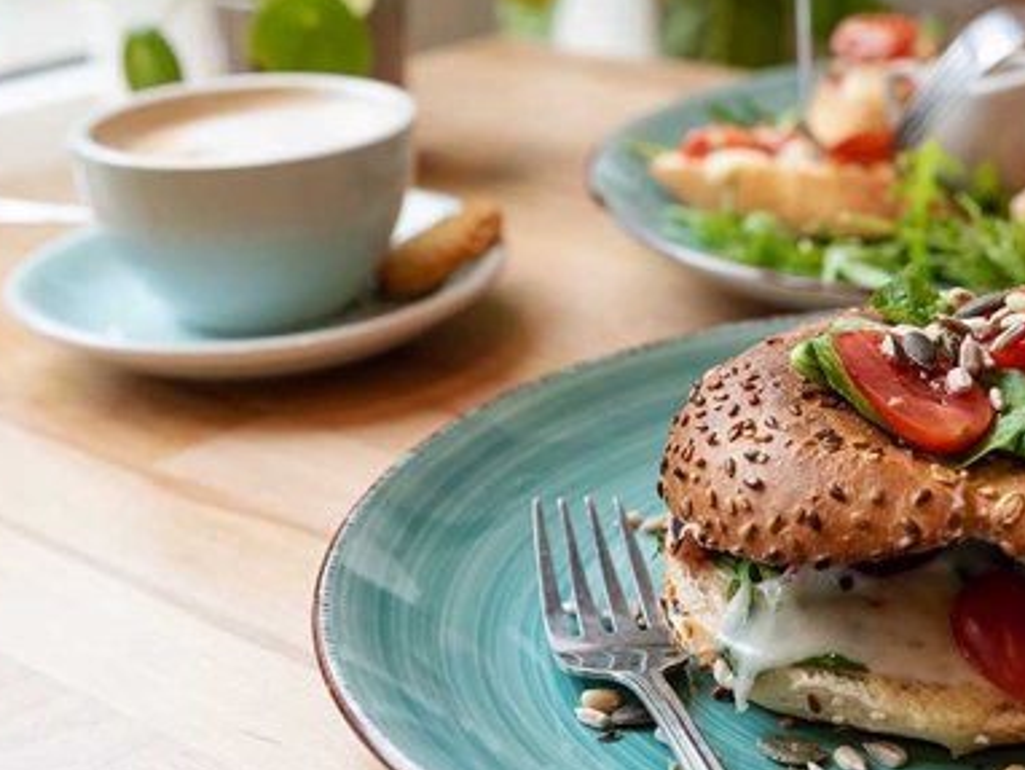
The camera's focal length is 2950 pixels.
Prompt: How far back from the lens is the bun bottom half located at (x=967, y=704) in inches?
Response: I'd estimate 23.0 inches.

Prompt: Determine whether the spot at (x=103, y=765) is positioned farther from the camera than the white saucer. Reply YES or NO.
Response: NO

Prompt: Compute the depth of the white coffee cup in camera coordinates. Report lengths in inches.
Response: It's roughly 31.7 inches from the lens.

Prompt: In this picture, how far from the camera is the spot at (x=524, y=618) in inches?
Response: Roughly 25.3 inches from the viewpoint.

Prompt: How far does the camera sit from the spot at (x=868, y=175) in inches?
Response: Roughly 35.5 inches.

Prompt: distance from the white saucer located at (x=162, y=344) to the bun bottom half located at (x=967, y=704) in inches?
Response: Just about 12.5 inches.

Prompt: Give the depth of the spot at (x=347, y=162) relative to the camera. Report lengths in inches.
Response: Roughly 32.2 inches.

